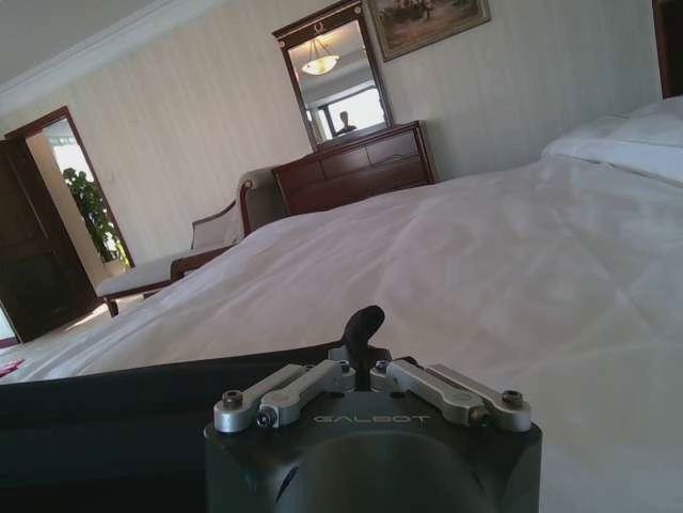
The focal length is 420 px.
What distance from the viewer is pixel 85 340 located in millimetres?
771

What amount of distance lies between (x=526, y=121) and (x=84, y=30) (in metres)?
3.753

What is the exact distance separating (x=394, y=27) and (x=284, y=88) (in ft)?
3.256

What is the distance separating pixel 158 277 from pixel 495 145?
9.566 ft

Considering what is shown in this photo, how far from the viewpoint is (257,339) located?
516 millimetres

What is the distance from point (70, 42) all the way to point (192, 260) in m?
3.236

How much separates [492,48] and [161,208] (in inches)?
128.86

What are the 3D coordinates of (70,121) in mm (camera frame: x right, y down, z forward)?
(-2662, -1397, 4146)

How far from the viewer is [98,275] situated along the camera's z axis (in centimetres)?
504.0

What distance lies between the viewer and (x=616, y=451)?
213mm

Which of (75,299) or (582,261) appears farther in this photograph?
(75,299)

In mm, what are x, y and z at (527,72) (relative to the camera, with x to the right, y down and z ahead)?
(1371, -1351, 2966)

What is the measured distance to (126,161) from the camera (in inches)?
162.33

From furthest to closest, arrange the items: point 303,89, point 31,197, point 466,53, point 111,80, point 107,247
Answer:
point 107,247
point 31,197
point 111,80
point 303,89
point 466,53

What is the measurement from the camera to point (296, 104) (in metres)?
3.486

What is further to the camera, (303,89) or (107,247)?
(107,247)

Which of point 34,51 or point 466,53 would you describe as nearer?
point 466,53

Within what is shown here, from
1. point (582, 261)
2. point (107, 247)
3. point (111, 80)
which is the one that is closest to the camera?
point (582, 261)

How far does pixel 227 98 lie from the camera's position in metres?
3.636

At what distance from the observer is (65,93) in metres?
4.078

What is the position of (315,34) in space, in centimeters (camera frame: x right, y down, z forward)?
(-16.4, -175.3, 321.9)

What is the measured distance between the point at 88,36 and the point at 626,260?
460.8 centimetres

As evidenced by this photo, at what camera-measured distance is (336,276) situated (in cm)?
65.8
